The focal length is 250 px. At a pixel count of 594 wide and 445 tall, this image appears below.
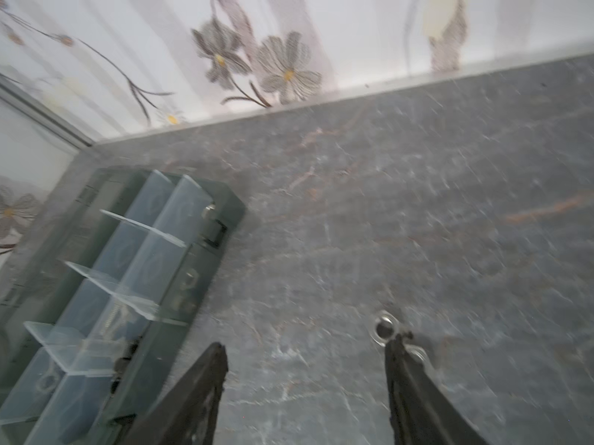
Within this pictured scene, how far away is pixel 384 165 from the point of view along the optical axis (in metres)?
0.292

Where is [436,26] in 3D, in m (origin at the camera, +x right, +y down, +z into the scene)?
(0.157, -0.206, 0.275)

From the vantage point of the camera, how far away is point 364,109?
1.131ft

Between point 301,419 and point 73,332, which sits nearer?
point 301,419

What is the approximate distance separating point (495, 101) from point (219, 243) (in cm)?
35.1

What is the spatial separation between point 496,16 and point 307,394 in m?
0.396

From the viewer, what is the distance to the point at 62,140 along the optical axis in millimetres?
583

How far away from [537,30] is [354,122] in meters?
0.201

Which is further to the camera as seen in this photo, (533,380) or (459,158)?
(459,158)

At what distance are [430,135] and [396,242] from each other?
13.1 cm

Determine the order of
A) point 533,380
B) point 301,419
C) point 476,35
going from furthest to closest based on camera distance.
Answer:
point 476,35 > point 301,419 > point 533,380

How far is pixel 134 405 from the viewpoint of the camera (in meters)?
0.242

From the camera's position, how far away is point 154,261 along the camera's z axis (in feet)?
0.967

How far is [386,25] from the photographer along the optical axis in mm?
287

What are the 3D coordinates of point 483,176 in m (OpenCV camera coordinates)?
(0.182, -0.042, 0.243)

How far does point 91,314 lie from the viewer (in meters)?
0.303

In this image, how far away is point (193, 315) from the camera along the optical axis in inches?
11.52
